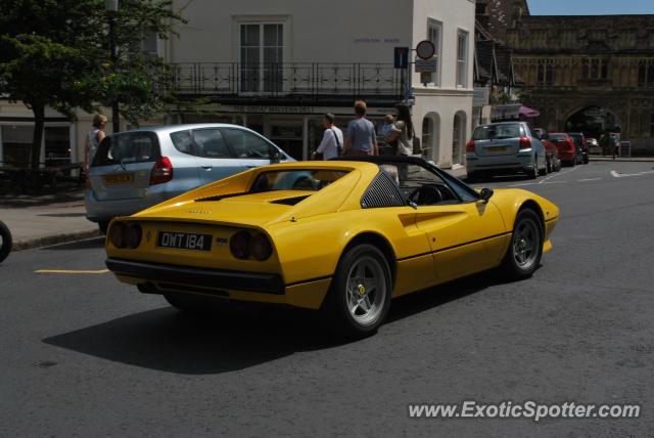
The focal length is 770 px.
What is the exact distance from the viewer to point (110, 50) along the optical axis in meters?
15.2

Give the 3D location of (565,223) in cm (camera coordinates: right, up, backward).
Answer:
(350, -7, -1135)

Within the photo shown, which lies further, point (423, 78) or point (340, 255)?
point (423, 78)

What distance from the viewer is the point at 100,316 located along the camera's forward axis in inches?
246

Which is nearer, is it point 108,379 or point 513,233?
point 108,379

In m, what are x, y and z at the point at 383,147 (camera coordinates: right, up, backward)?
(1.04, 1.30, -14.20)

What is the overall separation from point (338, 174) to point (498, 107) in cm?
3329

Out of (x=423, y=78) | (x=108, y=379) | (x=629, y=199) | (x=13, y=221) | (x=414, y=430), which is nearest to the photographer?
(x=414, y=430)

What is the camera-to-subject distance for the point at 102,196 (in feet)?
34.5

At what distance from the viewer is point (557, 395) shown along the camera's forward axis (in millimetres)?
4305

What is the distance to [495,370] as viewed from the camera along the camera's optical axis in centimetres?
474

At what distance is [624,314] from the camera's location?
6062mm

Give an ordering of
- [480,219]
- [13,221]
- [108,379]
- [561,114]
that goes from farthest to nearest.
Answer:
1. [561,114]
2. [13,221]
3. [480,219]
4. [108,379]

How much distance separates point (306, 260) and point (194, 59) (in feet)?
68.4

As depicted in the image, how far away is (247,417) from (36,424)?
1084mm

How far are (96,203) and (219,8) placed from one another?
589 inches

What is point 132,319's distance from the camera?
243 inches

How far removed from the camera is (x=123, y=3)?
1722 centimetres

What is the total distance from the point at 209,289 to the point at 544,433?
7.69 feet

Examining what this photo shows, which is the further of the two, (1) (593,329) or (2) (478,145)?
(2) (478,145)

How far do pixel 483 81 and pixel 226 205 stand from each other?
30982 mm

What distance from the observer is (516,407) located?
414 centimetres

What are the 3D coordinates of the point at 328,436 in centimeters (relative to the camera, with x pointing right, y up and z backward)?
(1, -106, -379)
